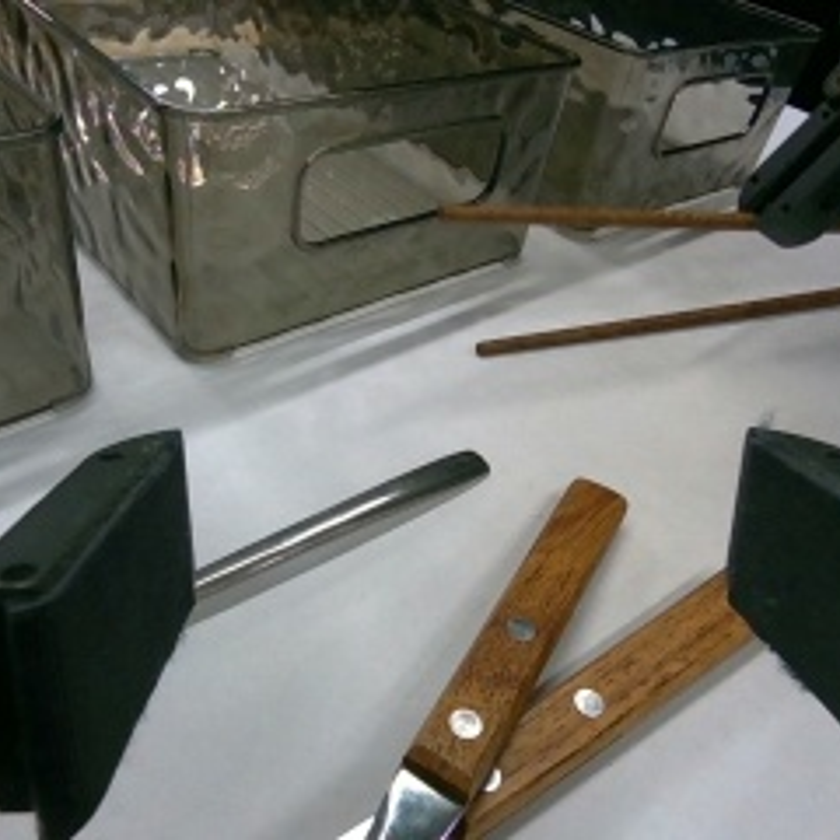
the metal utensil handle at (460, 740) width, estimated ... 1.3 cm
